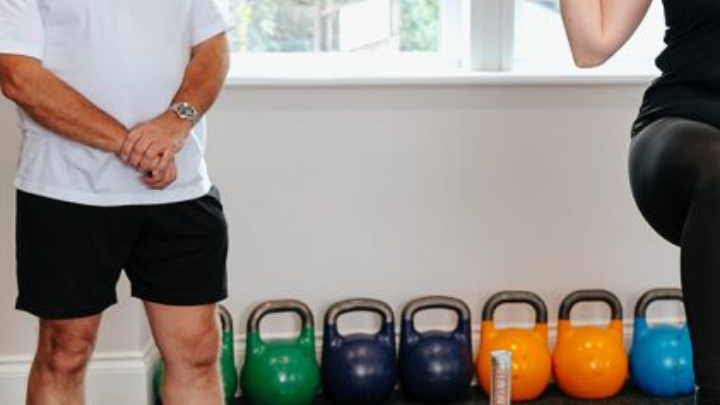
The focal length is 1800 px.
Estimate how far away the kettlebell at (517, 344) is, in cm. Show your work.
Opposite edges: (514, 291), (514, 404)
Physical size ~ 30.2 cm
Size in the image = 404 - 291 = 113 px
Distance from the camera = focal length * physical size / size in the image = 1800 * 30.2 / 113 = 481.1 cm
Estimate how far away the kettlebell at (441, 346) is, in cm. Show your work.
Opposite edges: (436, 295), (436, 404)
Physical size ~ 28.9 cm
Size in the image = 404 - 295 = 109 px
Distance from the camera = focal length * physical size / size in the image = 1800 * 28.9 / 109 = 477.2 cm
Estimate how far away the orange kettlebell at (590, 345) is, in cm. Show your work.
Opposite edges: (592, 289), (591, 401)
Physical size ~ 30.1 cm
Size in the image = sqrt((592 - 591)**2 + (401 - 289)**2) = 112 px
Distance from the camera = focal length * physical size / size in the image = 1800 * 30.1 / 112 = 483.8 cm
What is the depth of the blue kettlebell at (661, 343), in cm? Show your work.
Opposite edges: (656, 288), (664, 399)
Physical size ~ 30.3 cm
Size in the image = sqrt((664 - 656)**2 + (399 - 288)**2) = 111 px
Distance from the camera = focal length * physical size / size in the image = 1800 * 30.3 / 111 = 491.4 cm
